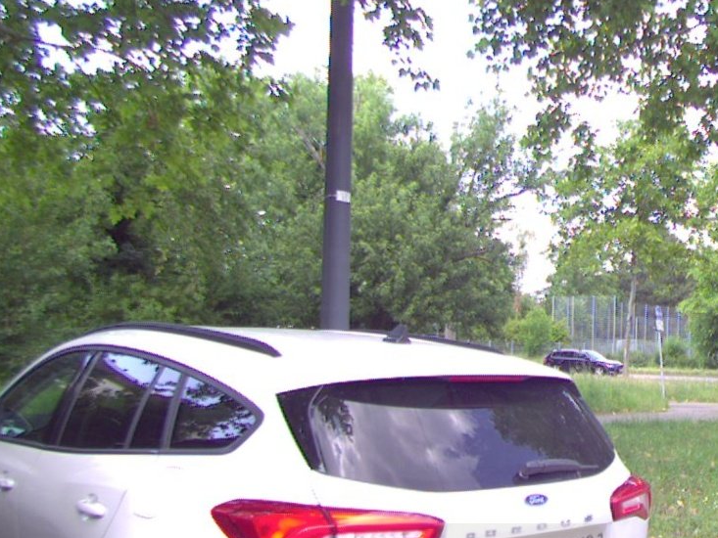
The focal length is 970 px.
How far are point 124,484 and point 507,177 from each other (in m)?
24.4

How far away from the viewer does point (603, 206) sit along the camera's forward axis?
43029mm

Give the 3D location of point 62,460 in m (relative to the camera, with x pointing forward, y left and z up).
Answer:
(4.07, 1.12, -0.72)

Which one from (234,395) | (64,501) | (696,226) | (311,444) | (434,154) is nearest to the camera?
(311,444)

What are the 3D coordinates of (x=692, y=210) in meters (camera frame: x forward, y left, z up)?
(41.87, -14.71, 2.66)

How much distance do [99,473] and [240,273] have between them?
18.7 metres

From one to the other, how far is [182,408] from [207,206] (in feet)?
63.1

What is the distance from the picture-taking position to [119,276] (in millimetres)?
23320

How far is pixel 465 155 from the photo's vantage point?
27681 millimetres

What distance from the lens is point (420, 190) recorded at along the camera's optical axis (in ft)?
99.2

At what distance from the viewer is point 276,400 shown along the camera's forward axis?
3.05 meters

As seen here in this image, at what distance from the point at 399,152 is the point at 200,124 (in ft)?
52.3

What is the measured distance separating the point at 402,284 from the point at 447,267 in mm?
2510

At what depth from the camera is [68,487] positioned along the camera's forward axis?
3.86 m

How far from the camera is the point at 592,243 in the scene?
4072 centimetres

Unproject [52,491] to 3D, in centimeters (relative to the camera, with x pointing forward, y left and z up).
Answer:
(395, 112, -81)

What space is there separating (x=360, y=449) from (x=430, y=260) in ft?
76.4

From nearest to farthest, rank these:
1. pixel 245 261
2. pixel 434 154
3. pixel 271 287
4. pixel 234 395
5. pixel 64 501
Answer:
1. pixel 234 395
2. pixel 64 501
3. pixel 245 261
4. pixel 271 287
5. pixel 434 154

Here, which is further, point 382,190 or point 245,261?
point 382,190

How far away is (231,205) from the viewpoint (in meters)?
23.7

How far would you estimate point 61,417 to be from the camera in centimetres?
423

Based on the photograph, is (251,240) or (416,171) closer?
(251,240)

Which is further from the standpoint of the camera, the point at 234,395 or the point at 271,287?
the point at 271,287
